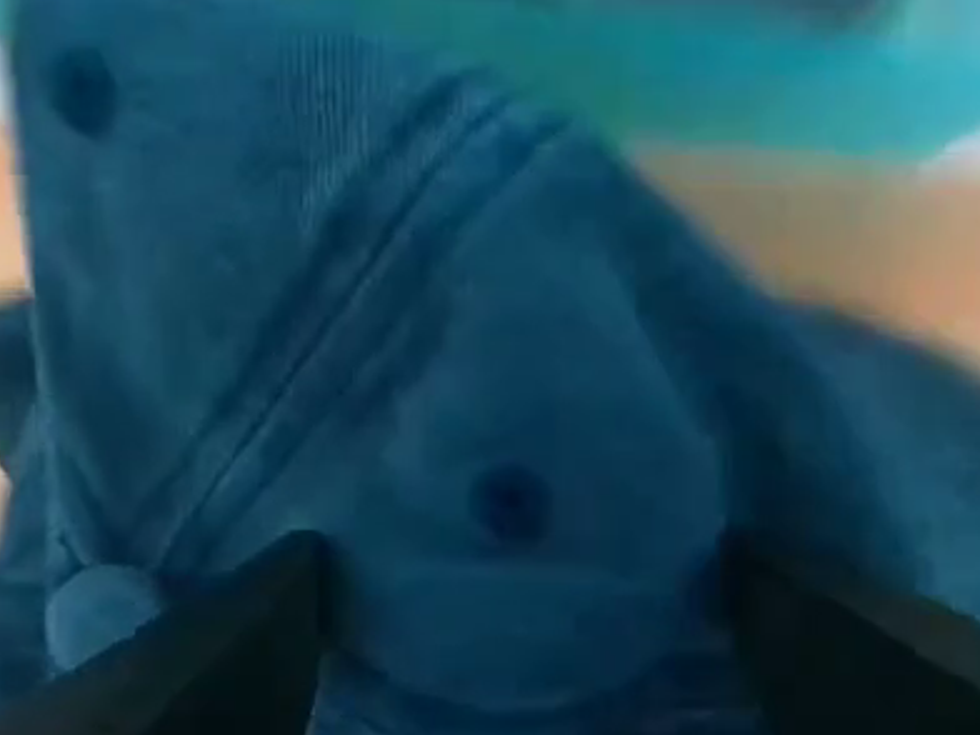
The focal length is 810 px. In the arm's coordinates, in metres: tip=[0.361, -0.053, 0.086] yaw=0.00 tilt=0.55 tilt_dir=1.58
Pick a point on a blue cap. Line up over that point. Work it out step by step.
Blue cap: at (461, 406)
Going straight down, the gripper lands at: (516, 554)
Offset right in the picture ≈ -0.007 m
Offset up in the picture ≈ 0.018 m
Picture right, in the arm's axes = (cos(yaw), sin(yaw)) = (cos(0.00), sin(0.00)) = (1.000, 0.000)
Picture up, in the arm's axes = (-sin(yaw), cos(yaw)) = (0.000, 1.000)
Move = offset right × picture right + offset up × picture up = -0.007 × (1.000, 0.000) + 0.018 × (0.000, 1.000) = (-0.007, 0.018) m
Goal = tip + move = (0.361, -0.053) + (-0.007, 0.018) = (0.354, -0.035) m
Distance to move = √((-0.007)² + 0.018²) = 0.019 m
Already lined up (within 0.02 m)? 0.019 < 0.02, so yes
